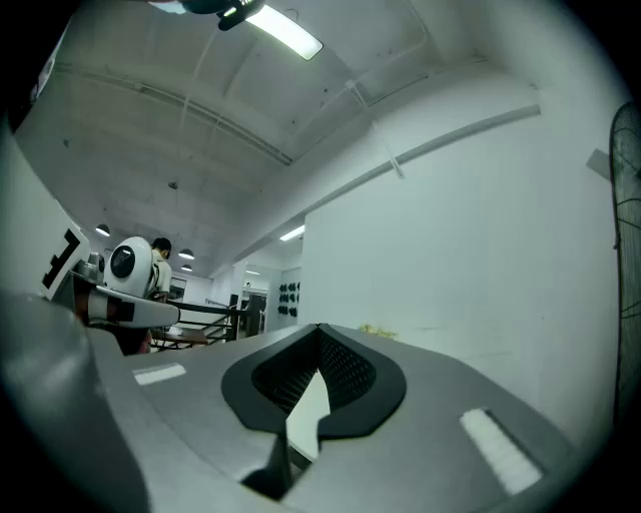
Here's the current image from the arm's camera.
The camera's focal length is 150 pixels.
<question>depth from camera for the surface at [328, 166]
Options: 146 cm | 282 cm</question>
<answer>146 cm</answer>
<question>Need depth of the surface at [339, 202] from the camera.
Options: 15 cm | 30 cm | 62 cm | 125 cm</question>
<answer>125 cm</answer>
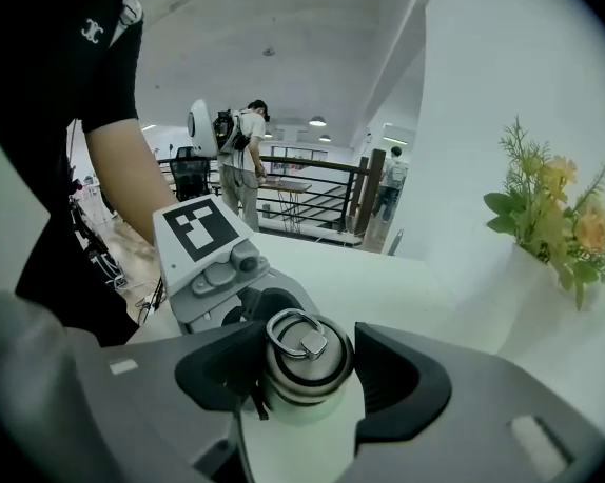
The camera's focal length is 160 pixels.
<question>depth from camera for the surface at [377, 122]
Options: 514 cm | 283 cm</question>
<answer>283 cm</answer>
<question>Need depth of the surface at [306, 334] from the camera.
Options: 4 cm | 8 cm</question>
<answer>8 cm</answer>
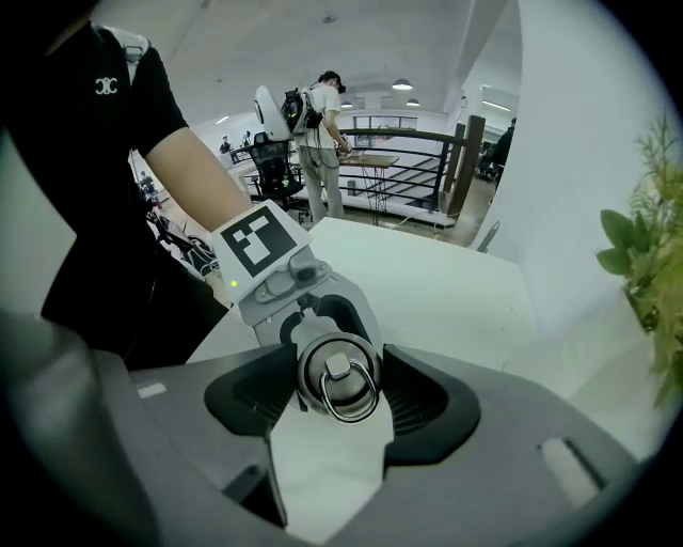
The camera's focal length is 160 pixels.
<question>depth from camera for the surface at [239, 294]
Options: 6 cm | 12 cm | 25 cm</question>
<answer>12 cm</answer>
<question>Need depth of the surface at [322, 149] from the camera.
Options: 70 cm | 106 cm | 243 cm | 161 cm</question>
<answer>106 cm</answer>
